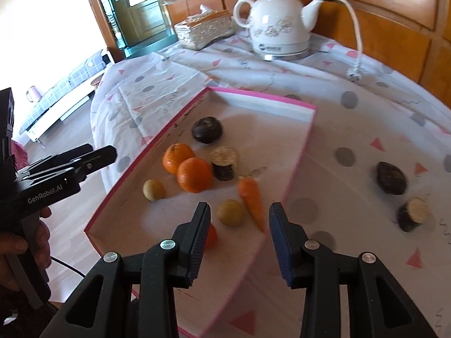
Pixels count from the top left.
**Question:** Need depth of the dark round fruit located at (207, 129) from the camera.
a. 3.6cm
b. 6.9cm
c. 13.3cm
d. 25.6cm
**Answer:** d

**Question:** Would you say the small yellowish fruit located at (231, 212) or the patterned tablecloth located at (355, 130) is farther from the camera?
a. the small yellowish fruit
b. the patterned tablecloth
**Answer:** b

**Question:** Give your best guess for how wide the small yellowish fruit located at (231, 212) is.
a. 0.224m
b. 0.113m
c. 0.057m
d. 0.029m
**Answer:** d

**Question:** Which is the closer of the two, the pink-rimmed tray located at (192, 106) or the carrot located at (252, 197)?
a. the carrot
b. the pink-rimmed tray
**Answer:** a

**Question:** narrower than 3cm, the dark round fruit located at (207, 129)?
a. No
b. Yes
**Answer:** a

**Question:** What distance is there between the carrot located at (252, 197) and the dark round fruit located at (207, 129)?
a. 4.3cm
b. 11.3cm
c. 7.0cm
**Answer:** b

